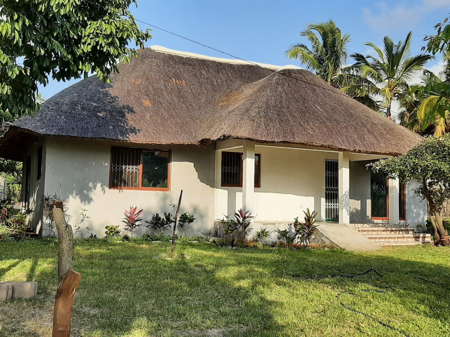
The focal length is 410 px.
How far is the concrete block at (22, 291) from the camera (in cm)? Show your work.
Endpoints: (12, 290), (37, 290)
Actual size ≈ 27.5 cm
Size in the image = 37 − 12 = 25 px
Distance from the camera = focal length × actual size ÷ size in the image = 410 × 27.5 ÷ 25 = 451.0 cm
